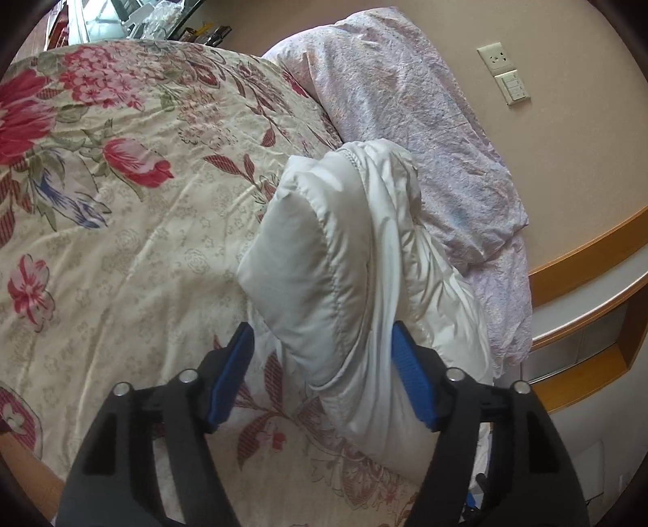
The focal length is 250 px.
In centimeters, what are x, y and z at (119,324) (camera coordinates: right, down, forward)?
(-8.4, 2.5, 7.5)

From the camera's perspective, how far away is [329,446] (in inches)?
5.68

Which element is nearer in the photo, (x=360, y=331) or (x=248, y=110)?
(x=360, y=331)

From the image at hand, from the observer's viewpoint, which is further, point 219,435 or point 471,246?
point 471,246

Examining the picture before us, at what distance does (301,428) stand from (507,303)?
654mm

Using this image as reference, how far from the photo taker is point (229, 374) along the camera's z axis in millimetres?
78

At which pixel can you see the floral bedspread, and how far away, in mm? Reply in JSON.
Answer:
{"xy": [122, 243], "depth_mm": 86}

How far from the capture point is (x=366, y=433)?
0.109 meters

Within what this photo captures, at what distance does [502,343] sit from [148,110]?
0.853 metres

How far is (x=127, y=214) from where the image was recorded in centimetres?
9.1

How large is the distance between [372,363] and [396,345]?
0.014 metres

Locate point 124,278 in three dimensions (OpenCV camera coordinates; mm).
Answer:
(-86, 6, 83)

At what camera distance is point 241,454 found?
3.74 inches

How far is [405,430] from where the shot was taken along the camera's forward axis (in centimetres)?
10.7

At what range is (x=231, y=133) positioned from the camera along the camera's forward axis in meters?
0.179

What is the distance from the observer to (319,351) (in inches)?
3.93

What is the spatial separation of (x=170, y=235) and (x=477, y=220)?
54.8 cm

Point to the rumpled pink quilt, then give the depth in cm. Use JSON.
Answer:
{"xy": [425, 134], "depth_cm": 42.2}

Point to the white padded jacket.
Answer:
[344, 260]

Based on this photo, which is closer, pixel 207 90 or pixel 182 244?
pixel 182 244
